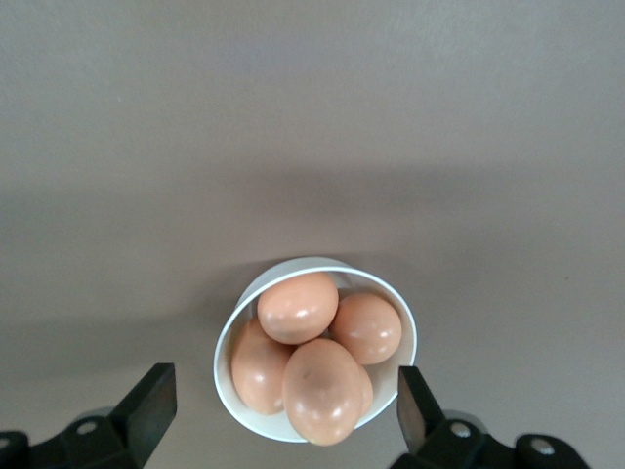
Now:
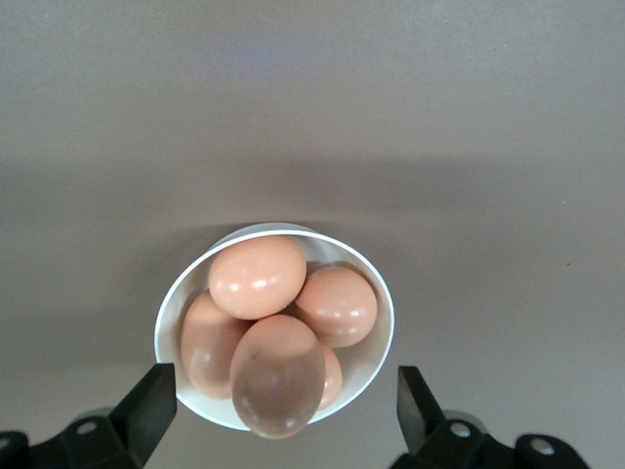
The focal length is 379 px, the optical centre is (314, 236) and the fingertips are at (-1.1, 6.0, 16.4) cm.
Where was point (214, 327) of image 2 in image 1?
[264, 353]
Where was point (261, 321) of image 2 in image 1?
[304, 346]
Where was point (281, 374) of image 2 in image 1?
[328, 391]
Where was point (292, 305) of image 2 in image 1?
[328, 329]
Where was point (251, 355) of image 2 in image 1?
[301, 375]
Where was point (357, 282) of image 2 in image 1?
[384, 307]
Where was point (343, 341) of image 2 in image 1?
[374, 359]
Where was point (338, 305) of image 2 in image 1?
[369, 328]
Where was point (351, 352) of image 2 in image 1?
[378, 367]
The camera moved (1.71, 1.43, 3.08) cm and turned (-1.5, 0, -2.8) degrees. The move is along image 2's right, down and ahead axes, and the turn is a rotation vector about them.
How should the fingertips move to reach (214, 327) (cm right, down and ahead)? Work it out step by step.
In image 1: (264, 353)
Lens distortion: small
Without the rotation = (264, 353) rotated by (1.5, 0, 2.8) degrees = (259, 340)
Parallax in x = 259 - 214 = 45 px
Pixels from centre = 259 - 314 = -55 px
Depth = (focal length * move right - pixels from centre * move ahead) / parallax = (379 * 1.71 - (-55) * 3.08) / 45 = (648.09 - (-169.4)) / 45 = 817.49 / 45 = 18.2 cm
Right of the camera = (x - centre x) * depth / focal length = (214 - 314) * 18.2 / 379 = -4.8 cm
Down from the camera = (y - centre y) * depth / focal length = (327 - 236) * 18.2 / 379 = 4.4 cm
From the fingertips = (right, down, depth) - fingertips = (-4.8, 4.4, 18.2) - (-1.1, 6.0, 16.4) = (-3.7, -1.6, 1.8) cm
Between the fingers? no
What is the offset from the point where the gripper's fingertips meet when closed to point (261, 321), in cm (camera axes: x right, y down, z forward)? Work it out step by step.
In image 1: (304, 346)
Lens distortion: small
Without the rotation = (304, 346) rotated by (1.5, 0, 2.8) degrees = (299, 335)
Parallax in x = 299 - 261 = 38 px
Pixels from centre = 299 - 314 = -15 px
Depth = (focal length * move right - pixels from centre * move ahead) / parallax = (379 * 1.71 - (-15) * 3.08) / 38 = (648.09 - (-46.2)) / 38 = 694.29 / 38 = 18.3 cm
Right of the camera = (x - centre x) * depth / focal length = (261 - 314) * 18.3 / 379 = -2.6 cm
Down from the camera = (y - centre y) * depth / focal length = (321 - 236) * 18.3 / 379 = 4.1 cm
From the fingertips = (right, down, depth) - fingertips = (-2.6, 4.1, 18.3) - (-1.1, 6.0, 16.4) = (-1.5, -1.9, 1.9) cm
Between the fingers? no
